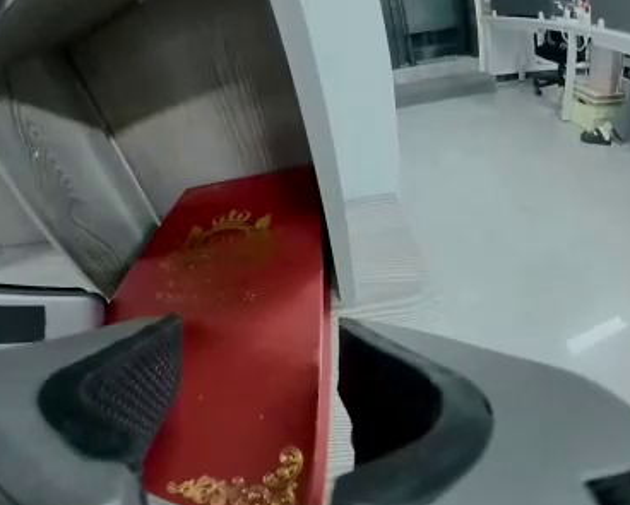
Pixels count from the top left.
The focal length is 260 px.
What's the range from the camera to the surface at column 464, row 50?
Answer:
208.0 cm
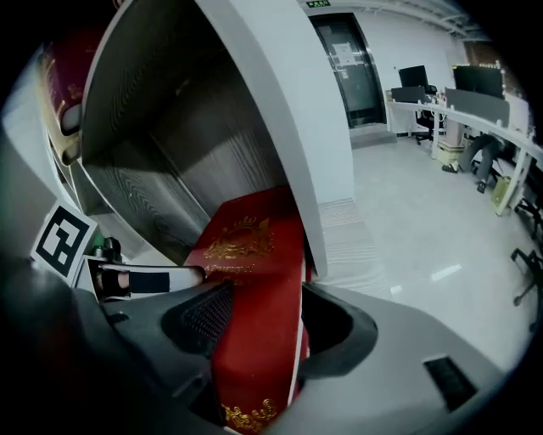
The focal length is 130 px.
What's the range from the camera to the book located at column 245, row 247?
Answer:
14.0 cm
